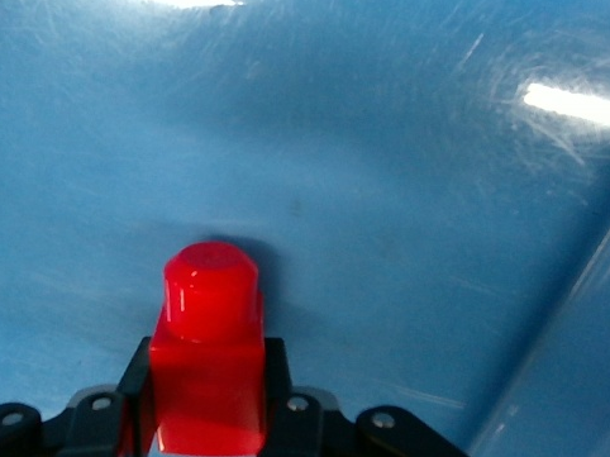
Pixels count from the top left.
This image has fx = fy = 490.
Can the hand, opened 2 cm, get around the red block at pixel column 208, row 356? no
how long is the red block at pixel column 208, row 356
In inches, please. Probably 2.3 in.
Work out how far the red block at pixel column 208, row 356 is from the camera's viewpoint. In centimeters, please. 13.2 cm, roughly.
